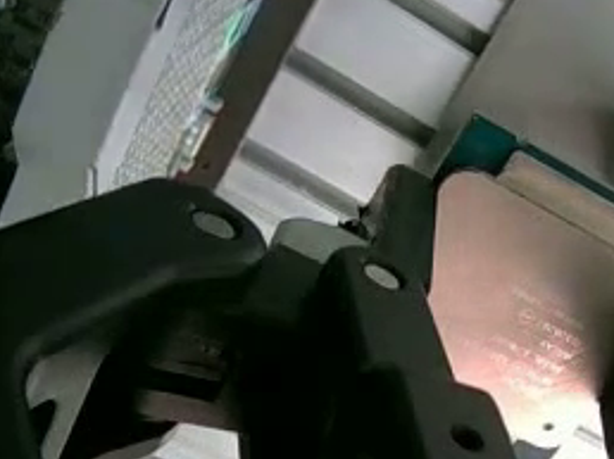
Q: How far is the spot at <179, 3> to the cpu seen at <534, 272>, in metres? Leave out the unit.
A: 0.090
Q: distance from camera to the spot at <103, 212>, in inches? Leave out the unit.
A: 4.1
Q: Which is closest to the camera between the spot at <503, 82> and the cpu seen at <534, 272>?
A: cpu seen at <534, 272>
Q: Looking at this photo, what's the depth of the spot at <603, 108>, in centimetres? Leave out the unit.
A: 33.8
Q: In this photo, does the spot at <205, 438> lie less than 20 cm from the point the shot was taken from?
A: No.
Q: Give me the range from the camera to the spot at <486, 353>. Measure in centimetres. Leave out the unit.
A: 15.0
